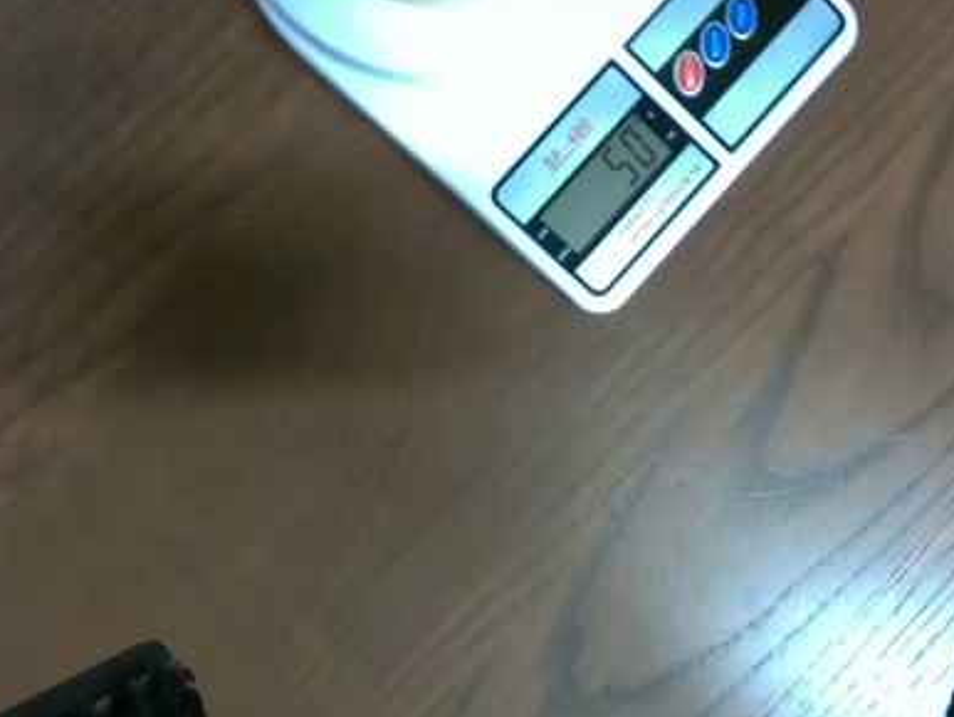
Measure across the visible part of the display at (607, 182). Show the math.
Actual span ≈ 5.2 cm
Opposite edges: (559, 237), (653, 131)
Apparent span = sqrt((653 - 559)^2 + (237 - 131)^2) = 142 px
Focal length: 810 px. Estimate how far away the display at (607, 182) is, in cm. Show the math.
Distance = focal length * actual span / apparent span = 810 * 5.2 / 142 = 29.7 cm
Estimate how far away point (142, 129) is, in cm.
30.4
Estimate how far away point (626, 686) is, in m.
0.307
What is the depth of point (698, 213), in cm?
29.8
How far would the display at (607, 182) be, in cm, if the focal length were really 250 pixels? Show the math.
Distance = focal length * actual span / apparent span = 250 * 5.2 / 142 = 9.2 cm
